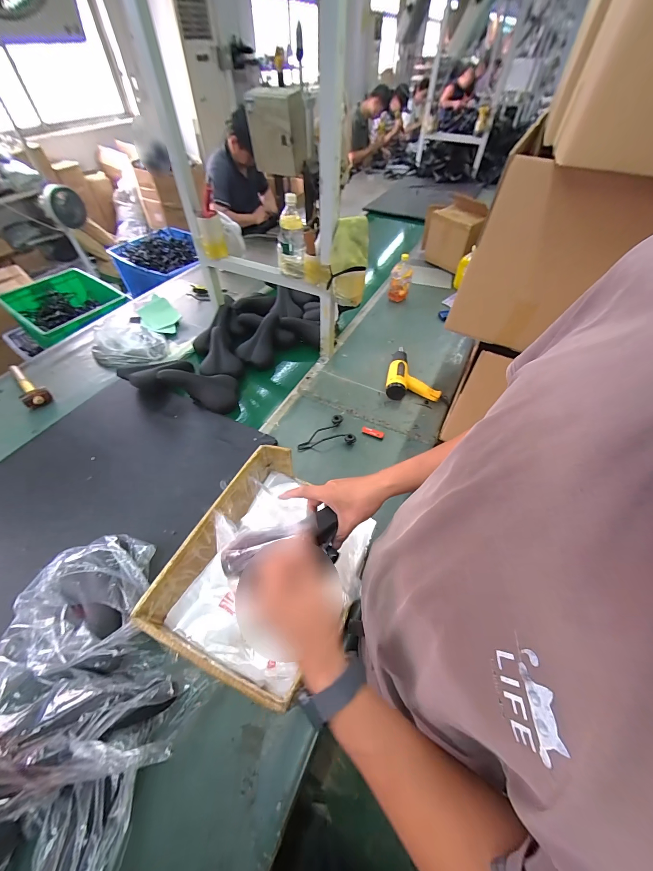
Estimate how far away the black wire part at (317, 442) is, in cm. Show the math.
Opposite edges: (297, 446), (356, 439)
Actual span ~ 19.4 cm
Span in pixels = sqrt((356 - 297)**2 + (446 - 439)**2) = 59 px
Focal length ~ 310 px
Distance from the camera = focal length * actual span / span in pixels = 310 * 19.4 / 59 = 101.9 cm
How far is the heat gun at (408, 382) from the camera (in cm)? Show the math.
Opposite edges: (393, 354), (437, 402)
Actual span ~ 24.0 cm
Span in pixels = sqrt((437 - 393)**2 + (402 - 354)**2) = 65 px
Distance from the camera = focal length * actual span / span in pixels = 310 * 24.0 / 65 = 114.5 cm
